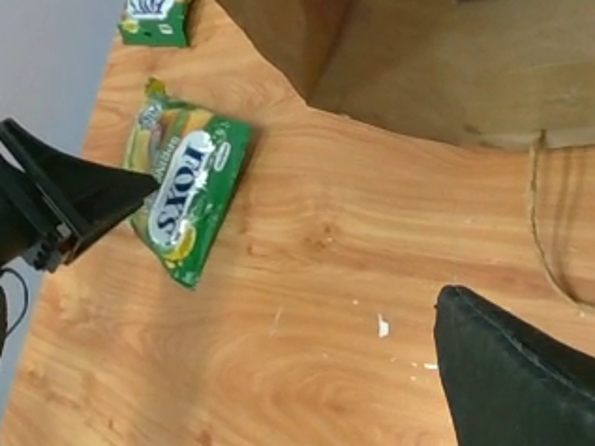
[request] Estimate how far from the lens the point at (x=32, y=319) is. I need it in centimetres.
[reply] 78.0 centimetres
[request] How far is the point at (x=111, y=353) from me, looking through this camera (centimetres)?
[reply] 64.8 centimetres
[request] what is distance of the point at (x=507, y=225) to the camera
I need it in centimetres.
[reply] 39.9 centimetres
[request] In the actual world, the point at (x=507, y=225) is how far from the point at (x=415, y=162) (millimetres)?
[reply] 81 millimetres
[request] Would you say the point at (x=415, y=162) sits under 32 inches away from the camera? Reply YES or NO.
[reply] YES
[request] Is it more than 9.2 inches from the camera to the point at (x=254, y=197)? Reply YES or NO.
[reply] YES
